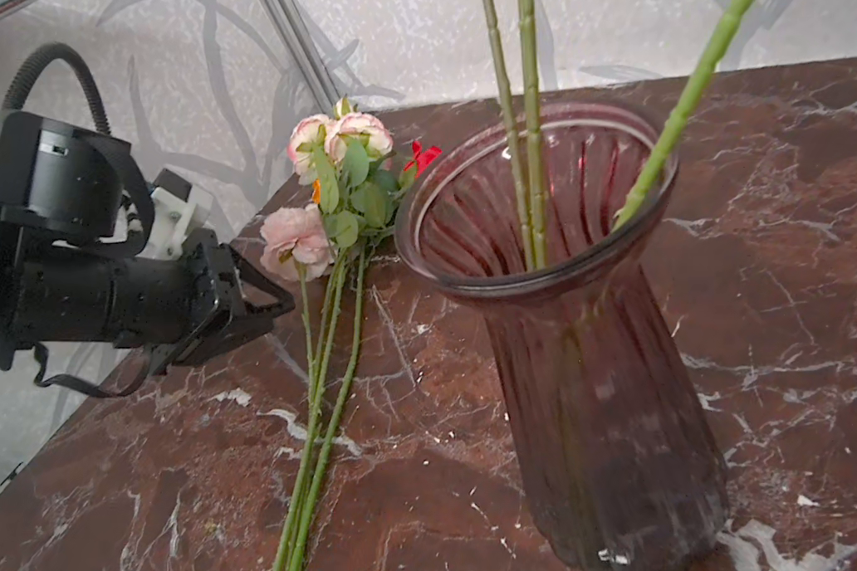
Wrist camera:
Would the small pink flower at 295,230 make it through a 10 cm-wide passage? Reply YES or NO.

YES.

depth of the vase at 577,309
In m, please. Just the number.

0.177

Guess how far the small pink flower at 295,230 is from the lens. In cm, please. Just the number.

53.7

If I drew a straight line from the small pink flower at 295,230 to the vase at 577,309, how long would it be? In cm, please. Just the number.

40.2

